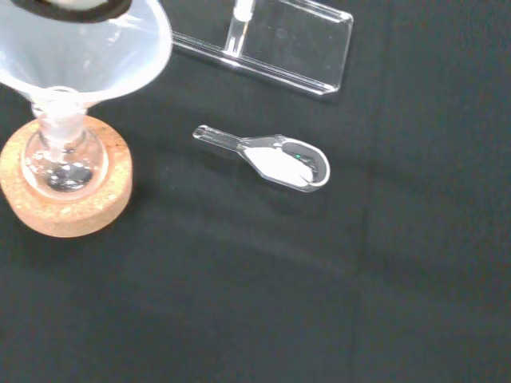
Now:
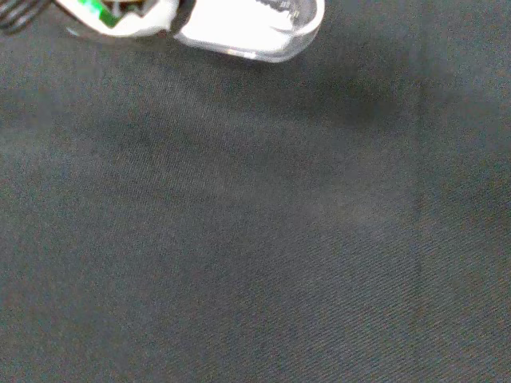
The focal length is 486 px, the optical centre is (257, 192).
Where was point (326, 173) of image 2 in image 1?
[322, 247]
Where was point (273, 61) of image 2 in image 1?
[303, 191]
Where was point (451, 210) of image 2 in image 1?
[372, 269]
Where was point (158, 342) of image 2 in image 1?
[254, 314]
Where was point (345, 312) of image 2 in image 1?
[327, 309]
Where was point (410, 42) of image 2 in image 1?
[362, 186]
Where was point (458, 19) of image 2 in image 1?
[384, 176]
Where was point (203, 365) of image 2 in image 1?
[272, 325]
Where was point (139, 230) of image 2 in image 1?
[243, 266]
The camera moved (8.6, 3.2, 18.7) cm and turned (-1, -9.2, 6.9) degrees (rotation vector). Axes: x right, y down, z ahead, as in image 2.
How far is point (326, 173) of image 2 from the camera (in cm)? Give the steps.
In image 1: (322, 247)
Lens distortion: small
Corrected for the turn = (322, 247) rotated by (1, 9.2, -6.9) degrees = (409, 227)
Shift in x = 409 - 326 = 83 px
Pixels from centre = 409 - 257 = 152 px
Depth = (focal length * move right - pixels from centre * move ahead) / shift = (486 * 8.6 - 152 * 18.7) / 83 = (4179.6 - 2842.4) / 83 = 1337.2 / 83 = 16.1 cm
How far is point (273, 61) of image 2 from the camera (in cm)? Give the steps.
In image 1: (303, 191)
Lens distortion: small
Corrected for the turn = (303, 191) rotated by (1, 9.2, -6.9) degrees = (382, 172)
Shift in y = 172 - 61 = 111 px
Pixels from centre = 172 - 192 = -20 px
Depth = (focal length * move down - pixels from centre * move ahead) / shift = (486 * 3.2 - (-20) * 18.7) / 111 = (1555.2 - (-374)) / 111 = 1929.2 / 111 = 17.4 cm
